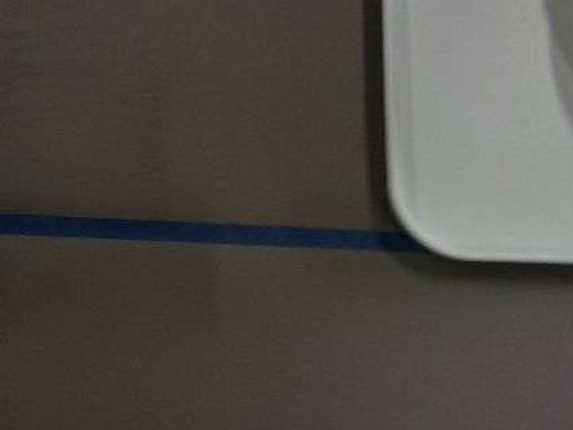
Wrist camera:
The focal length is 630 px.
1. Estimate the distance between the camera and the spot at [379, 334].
Approximately 29.3 centimeters.
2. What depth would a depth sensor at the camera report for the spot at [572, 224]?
Looks like 30.7 centimeters.
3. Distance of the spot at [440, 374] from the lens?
Close to 29.2 centimeters.
